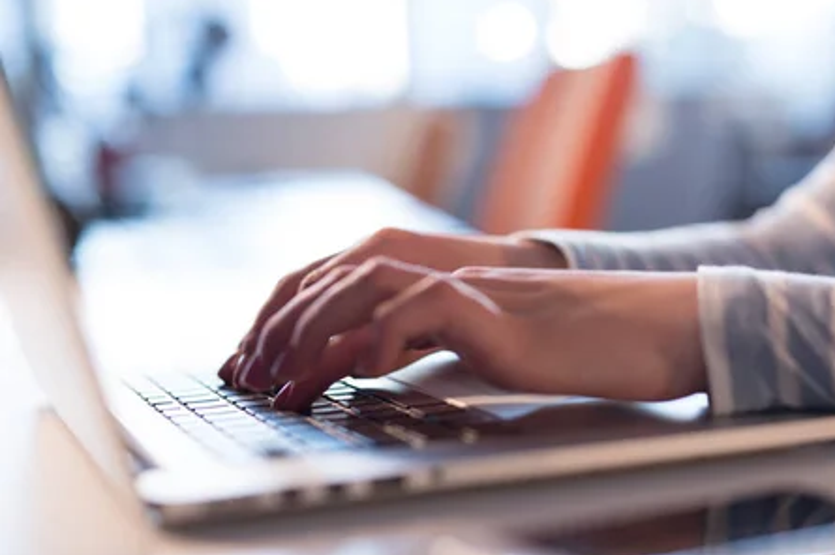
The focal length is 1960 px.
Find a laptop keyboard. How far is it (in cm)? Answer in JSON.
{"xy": [321, 420], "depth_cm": 72.0}
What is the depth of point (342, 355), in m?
0.718
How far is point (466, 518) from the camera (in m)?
0.628
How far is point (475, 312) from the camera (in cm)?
70.8
